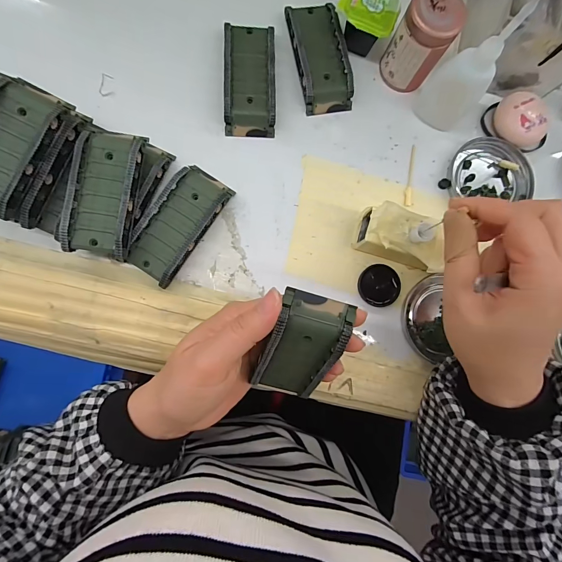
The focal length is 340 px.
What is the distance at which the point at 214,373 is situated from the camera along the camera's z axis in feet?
0.621

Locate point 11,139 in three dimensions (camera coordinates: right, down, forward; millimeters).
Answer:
(-189, -99, 238)

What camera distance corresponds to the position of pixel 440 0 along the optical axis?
25.6cm

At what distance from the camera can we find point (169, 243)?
267 millimetres

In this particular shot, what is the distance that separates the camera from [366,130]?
0.307 metres

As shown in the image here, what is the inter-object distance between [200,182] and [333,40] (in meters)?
0.178

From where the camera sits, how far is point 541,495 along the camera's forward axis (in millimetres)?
194

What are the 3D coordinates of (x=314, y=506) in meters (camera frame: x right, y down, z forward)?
(0.022, 0.149, 0.222)

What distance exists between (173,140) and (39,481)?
0.276m

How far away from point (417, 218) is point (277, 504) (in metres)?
0.228

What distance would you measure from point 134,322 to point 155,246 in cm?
6.2

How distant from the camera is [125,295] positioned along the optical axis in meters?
0.265

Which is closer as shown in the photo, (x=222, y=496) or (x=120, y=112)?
(x=222, y=496)

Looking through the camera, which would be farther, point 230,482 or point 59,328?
point 59,328

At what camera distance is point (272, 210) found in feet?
0.955

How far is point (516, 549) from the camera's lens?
0.798ft

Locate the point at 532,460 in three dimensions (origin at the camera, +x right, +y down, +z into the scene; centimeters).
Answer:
(14.5, 10.3, 19.3)

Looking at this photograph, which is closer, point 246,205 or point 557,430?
point 557,430

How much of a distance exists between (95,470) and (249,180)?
9.42 inches

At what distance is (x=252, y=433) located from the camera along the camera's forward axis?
35.3 cm

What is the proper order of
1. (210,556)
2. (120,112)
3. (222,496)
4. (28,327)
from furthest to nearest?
(120,112), (28,327), (222,496), (210,556)

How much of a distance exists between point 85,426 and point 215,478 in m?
0.097

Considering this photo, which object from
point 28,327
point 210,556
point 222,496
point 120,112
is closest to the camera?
point 210,556
